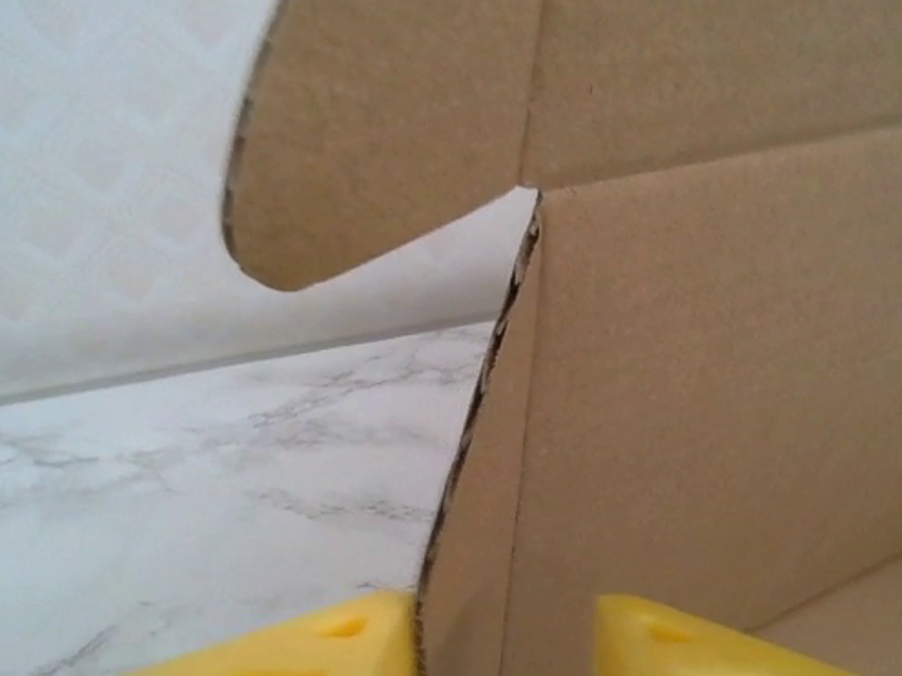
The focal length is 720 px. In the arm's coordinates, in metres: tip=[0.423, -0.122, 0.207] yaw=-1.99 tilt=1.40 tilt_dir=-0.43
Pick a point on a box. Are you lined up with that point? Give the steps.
Box: at (780, 399)
Where the gripper would land, going straight down: below the image
Gap right in the image ≈ 0.059 m
Gap up in the image ≈ 0.067 m
Image right, in the arm's axes = (cos(yaw), sin(yaw)) = (cos(-1.99), sin(-1.99)) = (-0.407, -0.913)
Image up, in the arm's axes = (-sin(yaw), cos(yaw)) = (0.913, -0.407)
Move = gap right · image right + gap up · image up = 0.059 · (-0.407, -0.913) + 0.067 · (0.913, -0.407) = (0.037, -0.081) m
Goal = tip + move = (0.423, -0.122) + (0.037, -0.081) = (0.460, -0.203) m
Length of the move = √(0.037² + (-0.081)²) = 0.089 m
Lined up (within 0.02 m)? 0.089 ≥ 0.02, so no
